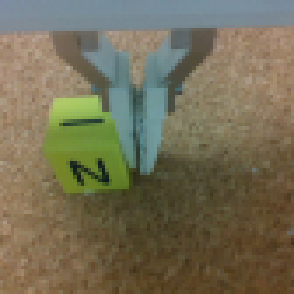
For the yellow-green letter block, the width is 1.1 inches.
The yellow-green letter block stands 1.6 inches high.
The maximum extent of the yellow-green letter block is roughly 1.7 inches.
